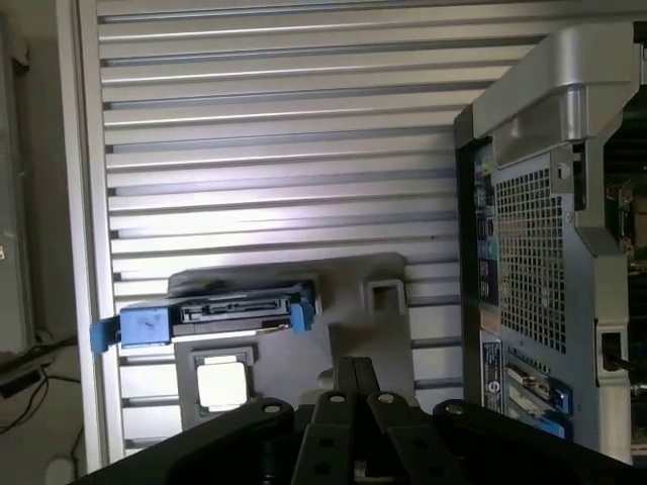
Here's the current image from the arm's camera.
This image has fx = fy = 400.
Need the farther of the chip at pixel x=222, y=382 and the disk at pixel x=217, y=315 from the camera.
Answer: The chip, it's more distant.
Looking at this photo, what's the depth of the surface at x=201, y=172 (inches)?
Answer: Its depth is about 14.5 in.
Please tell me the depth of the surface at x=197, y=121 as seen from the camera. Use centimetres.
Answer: Depth: 36.7 cm.
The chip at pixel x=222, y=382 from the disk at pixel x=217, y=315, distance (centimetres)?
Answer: Approximately 16.1 cm.
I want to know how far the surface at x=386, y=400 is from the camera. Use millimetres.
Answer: I'd say 108 mm.
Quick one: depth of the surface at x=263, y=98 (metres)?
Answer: Approximately 0.366 m.
